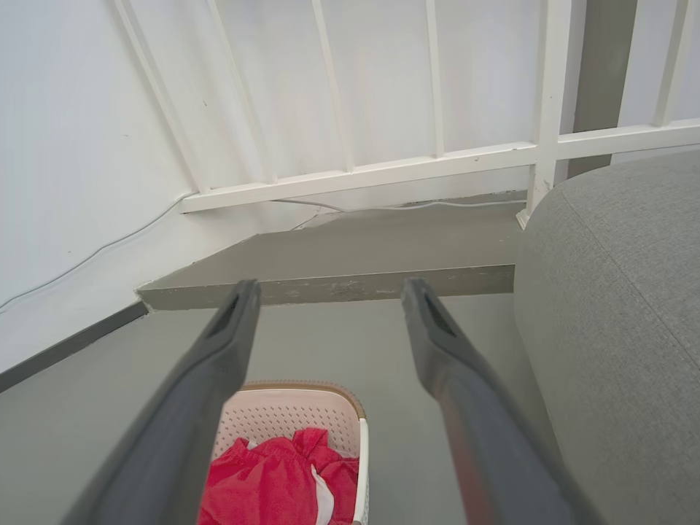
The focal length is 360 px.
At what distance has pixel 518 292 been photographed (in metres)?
0.527

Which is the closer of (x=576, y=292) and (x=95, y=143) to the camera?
(x=576, y=292)

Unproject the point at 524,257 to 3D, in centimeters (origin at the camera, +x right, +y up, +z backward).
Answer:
(23.5, 0.7, -49.5)

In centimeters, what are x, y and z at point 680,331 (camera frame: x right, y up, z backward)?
(23.0, -4.8, -25.7)

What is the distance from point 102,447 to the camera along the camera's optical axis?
0.604 meters

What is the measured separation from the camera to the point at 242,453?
1.630ft

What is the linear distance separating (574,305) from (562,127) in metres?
0.754

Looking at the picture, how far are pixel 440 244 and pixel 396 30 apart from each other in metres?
0.514

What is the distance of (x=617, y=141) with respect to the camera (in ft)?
2.268

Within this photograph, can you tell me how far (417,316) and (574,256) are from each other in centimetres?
35.2

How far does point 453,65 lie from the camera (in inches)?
34.12

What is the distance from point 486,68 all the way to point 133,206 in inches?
35.99

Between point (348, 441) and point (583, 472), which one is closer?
point (583, 472)

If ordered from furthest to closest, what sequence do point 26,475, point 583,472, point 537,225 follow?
point 26,475 > point 537,225 > point 583,472

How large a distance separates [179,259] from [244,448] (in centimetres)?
61.3

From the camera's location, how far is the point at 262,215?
1044mm

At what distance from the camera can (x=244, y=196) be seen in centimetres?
85.8

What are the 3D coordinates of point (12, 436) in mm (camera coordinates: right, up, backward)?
(-696, -363, -659)

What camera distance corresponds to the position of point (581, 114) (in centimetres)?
89.6

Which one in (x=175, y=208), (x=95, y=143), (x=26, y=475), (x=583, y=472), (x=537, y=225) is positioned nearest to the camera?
(x=583, y=472)

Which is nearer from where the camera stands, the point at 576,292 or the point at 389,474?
the point at 576,292

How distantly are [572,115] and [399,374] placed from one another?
2.560ft

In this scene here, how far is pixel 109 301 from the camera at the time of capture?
0.877 m
